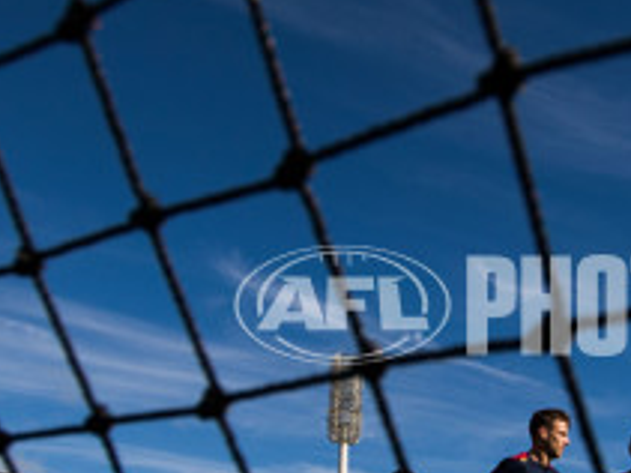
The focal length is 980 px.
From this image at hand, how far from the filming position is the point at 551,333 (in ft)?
5.30

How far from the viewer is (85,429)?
2458 millimetres

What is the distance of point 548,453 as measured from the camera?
4547mm

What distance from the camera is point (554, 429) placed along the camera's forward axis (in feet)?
14.9

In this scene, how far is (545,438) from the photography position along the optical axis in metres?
4.52

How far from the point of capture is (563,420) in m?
4.64

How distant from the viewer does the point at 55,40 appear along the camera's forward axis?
2.31 metres
